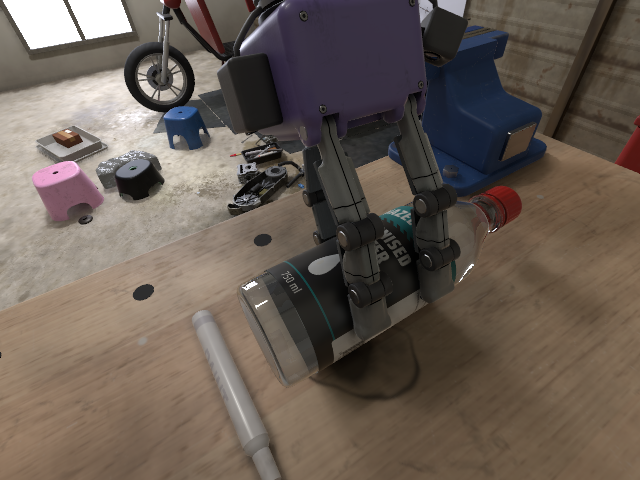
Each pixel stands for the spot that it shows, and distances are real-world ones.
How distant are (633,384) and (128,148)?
2.73 m

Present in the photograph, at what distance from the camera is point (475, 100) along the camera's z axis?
393 millimetres

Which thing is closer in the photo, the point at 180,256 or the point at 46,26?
the point at 180,256

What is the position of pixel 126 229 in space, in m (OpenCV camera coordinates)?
(-0.982, -0.053, 1.749)

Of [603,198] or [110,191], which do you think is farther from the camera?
[110,191]

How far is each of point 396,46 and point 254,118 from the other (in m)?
0.08

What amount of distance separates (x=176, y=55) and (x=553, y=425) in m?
2.98

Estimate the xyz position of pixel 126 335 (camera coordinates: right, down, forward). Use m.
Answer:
(-0.159, 0.078, 0.283)

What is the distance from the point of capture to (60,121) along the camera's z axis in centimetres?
275.6

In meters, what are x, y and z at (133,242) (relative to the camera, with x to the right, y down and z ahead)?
(-0.907, 0.012, 1.675)

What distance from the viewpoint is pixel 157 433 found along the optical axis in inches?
8.97

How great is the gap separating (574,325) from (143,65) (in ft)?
14.65

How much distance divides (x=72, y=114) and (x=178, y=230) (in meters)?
2.01

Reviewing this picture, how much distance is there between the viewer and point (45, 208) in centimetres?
191.5

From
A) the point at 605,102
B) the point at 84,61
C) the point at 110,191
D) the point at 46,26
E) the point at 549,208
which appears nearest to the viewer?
the point at 549,208

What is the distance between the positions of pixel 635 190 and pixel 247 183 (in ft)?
5.64

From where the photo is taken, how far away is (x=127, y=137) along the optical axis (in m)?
2.49

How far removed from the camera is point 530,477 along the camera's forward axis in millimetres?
200

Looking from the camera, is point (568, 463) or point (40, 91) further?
point (40, 91)

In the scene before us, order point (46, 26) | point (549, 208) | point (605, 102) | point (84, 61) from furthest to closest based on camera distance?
point (84, 61), point (46, 26), point (605, 102), point (549, 208)

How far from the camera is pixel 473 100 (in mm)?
392

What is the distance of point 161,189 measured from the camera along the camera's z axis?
1.99 metres

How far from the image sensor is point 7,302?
56.95 inches
